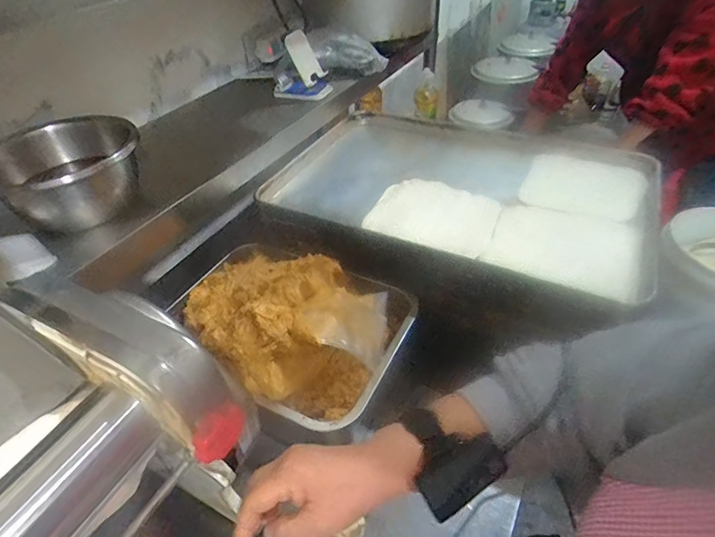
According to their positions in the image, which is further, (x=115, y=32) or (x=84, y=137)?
(x=115, y=32)

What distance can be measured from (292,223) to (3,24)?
49.0 cm

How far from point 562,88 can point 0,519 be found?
1857mm

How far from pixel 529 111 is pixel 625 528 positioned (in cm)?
231.7

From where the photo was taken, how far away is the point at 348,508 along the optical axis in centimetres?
34.1

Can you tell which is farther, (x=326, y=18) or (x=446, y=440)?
(x=326, y=18)

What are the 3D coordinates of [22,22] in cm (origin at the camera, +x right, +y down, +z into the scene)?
(-48.5, -35.5, 62.6)

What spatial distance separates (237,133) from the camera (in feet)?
2.588

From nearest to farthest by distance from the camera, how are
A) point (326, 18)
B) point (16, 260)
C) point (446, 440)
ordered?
point (446, 440) → point (16, 260) → point (326, 18)

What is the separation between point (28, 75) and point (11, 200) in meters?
0.266

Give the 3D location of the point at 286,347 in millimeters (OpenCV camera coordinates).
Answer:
(-89, 99, 543)

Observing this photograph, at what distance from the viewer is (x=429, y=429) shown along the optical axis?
1.201 ft

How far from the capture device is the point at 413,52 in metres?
1.263

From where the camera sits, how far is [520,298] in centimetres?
58.1

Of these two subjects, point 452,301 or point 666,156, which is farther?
point 666,156

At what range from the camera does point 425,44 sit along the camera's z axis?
119.7 centimetres

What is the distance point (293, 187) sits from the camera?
2.524 ft

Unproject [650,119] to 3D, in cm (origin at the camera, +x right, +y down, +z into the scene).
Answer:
(77.5, -39.5, 114.3)

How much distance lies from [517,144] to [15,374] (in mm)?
876

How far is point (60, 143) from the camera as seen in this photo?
1.940 feet

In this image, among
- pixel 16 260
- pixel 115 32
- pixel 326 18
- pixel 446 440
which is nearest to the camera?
pixel 446 440

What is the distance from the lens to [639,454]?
0.922 feet

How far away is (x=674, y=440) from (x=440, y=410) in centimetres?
17.1
